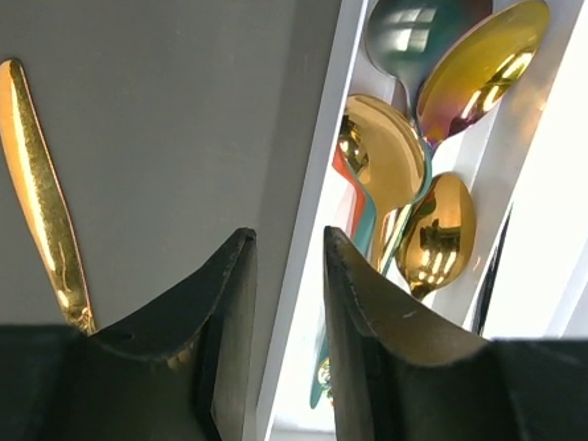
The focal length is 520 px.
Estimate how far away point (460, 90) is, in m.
0.20
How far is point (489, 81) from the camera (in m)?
0.20
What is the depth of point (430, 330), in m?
0.08
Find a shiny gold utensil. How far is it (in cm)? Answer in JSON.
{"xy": [35, 182], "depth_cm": 22.5}
